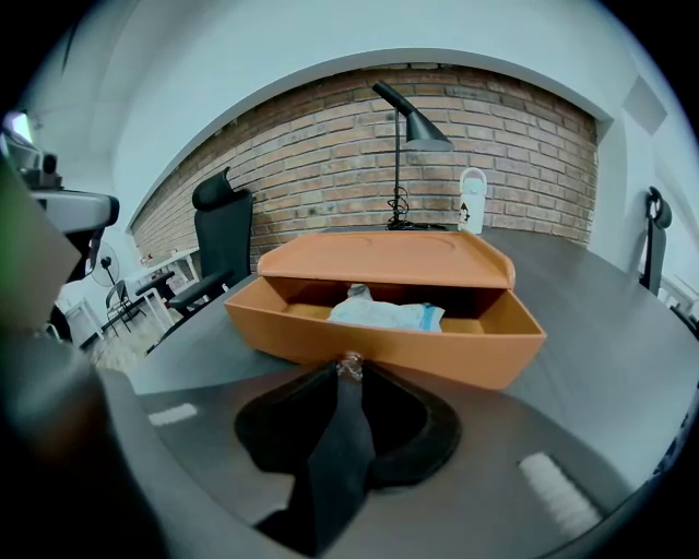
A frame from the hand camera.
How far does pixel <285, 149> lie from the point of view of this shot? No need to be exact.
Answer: 0.64 m
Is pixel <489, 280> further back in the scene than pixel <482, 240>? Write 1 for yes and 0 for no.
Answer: 0
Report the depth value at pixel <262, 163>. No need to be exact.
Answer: 0.69 m
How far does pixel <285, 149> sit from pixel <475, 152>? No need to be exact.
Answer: 0.83 m
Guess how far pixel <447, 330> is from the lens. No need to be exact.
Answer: 0.14 m
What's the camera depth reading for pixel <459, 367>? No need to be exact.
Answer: 0.09 m
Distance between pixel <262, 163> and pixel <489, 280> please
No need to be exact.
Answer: 1.00 m
